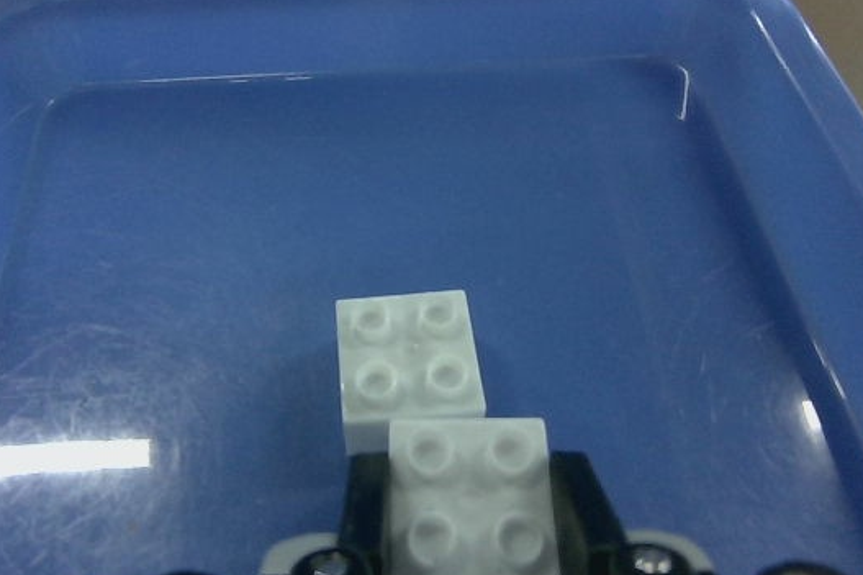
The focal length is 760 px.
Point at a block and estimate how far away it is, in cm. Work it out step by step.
Pixel: (403, 344)
Endpoints: (340, 377), (477, 365)
Span in pixels = √((477 - 340)² + (377 - 365)²) = 138 px
Physical span ≈ 3.1 cm
Distance from the camera = focal length × physical span / span in pixels = 760 × 3.1 / 138 = 17.1 cm
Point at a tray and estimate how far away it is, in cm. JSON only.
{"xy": [149, 167], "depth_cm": 23.3}
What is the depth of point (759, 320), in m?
0.204
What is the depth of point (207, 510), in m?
0.172
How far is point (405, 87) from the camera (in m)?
0.257
